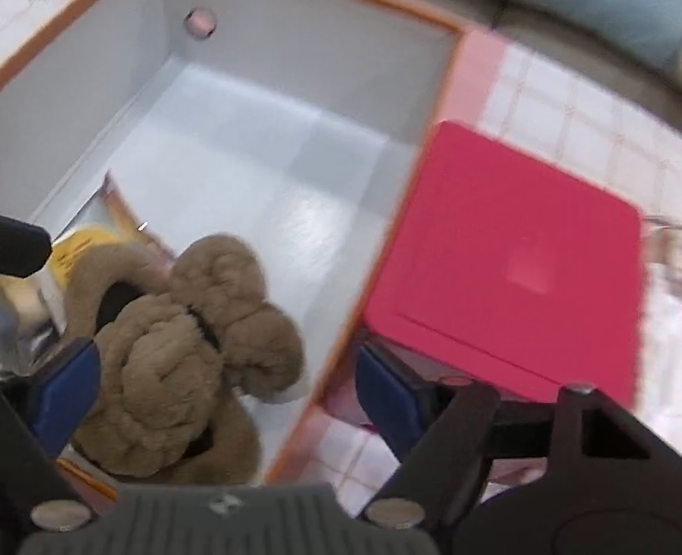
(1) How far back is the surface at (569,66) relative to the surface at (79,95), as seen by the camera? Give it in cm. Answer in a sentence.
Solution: Along the viewing axis, the surface at (569,66) lies beyond the surface at (79,95) by 20.2 centimeters.
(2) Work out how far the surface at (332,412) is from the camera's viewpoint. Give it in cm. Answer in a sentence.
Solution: The photo places the surface at (332,412) at a depth of 31.1 centimeters.
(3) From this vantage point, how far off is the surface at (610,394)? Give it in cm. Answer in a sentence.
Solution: The surface at (610,394) lies at roughly 21.4 centimeters from the camera.
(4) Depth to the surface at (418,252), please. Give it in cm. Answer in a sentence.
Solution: From the viewpoint of this photo, the surface at (418,252) is 22.8 centimeters away.
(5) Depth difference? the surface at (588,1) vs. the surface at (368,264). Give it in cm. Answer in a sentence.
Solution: The extra depth of the surface at (588,1) over the surface at (368,264) is 12.1 centimeters.
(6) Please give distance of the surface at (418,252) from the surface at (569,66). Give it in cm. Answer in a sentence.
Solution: The surface at (418,252) and the surface at (569,66) are 41.2 centimeters apart.
